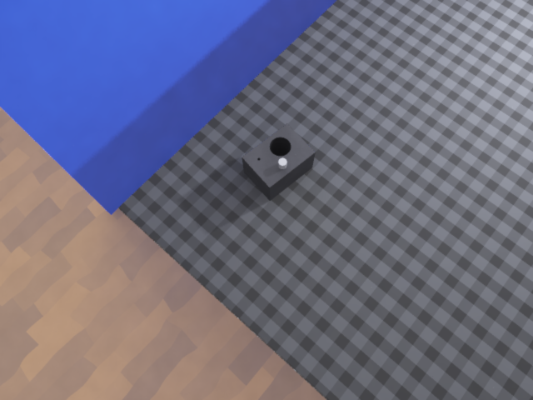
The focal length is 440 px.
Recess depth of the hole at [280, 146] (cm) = 6
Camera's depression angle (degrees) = 69
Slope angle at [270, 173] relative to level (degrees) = 0
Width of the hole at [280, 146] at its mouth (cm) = 4
